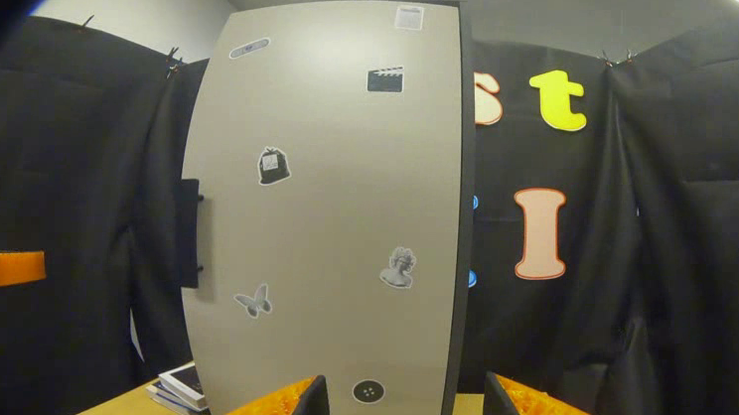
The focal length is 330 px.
distance camera to point (550, 391): 767 millimeters
point (630, 159) to point (620, 260) straight line: 387 millimeters
nearer of point (489, 73) and point (630, 159): point (630, 159)
depth of point (620, 260): 740 millimeters
estimated depth of point (443, 117): 347 millimeters
